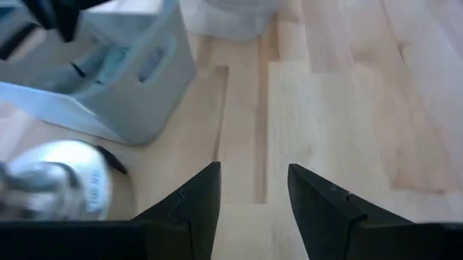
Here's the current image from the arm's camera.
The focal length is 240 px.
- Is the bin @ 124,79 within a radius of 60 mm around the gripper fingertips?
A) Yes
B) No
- B
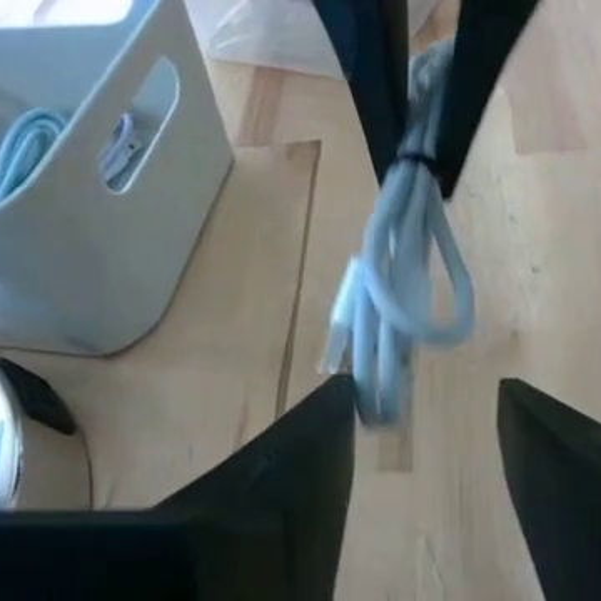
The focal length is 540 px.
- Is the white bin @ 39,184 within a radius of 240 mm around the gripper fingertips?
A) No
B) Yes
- B
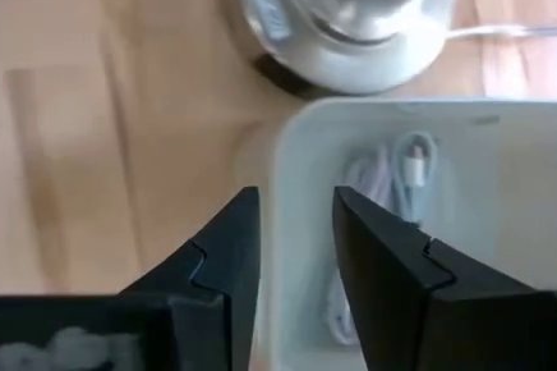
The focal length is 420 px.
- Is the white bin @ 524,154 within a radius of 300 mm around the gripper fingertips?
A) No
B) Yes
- B
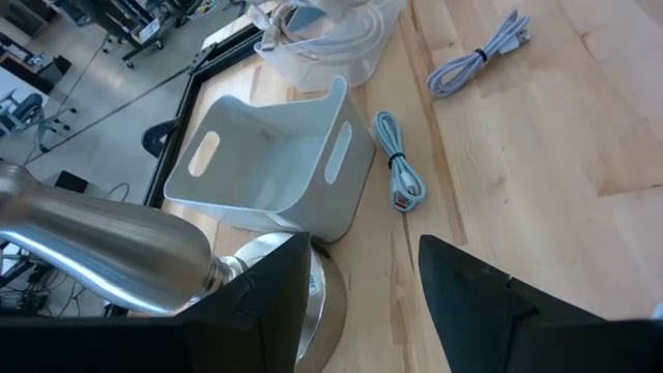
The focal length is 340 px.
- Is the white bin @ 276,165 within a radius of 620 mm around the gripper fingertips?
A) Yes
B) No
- A
